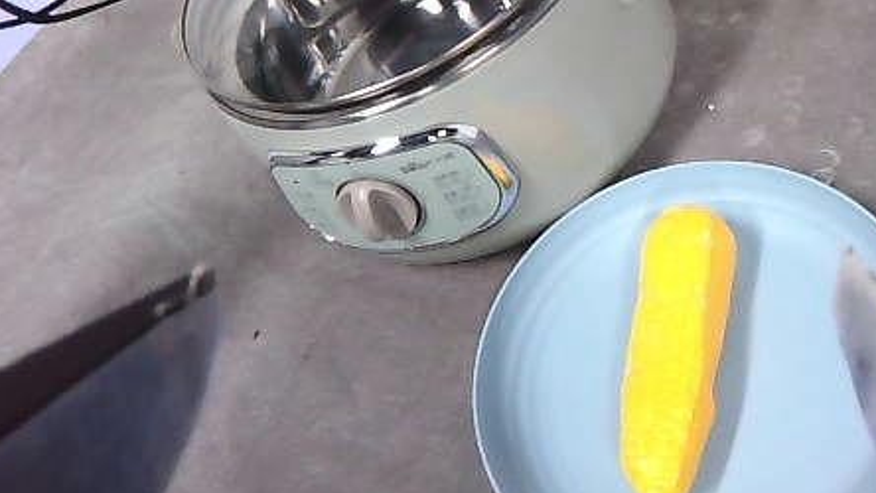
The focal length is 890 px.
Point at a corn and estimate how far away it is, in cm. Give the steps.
Pixel: (679, 353)
Endpoints: (628, 352), (718, 363)
Size in pixels = sqrt((718 - 628)**2 + (363 - 352)**2) = 91 px
Real size ~ 3.7 cm
Depth = focal length * real size / size in pixels = 890 * 3.7 / 91 = 36.2 cm
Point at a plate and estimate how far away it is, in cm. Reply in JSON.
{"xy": [541, 411], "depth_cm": 40.5}
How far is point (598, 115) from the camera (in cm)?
43.2
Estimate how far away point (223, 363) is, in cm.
50.3
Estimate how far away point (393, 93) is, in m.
0.385
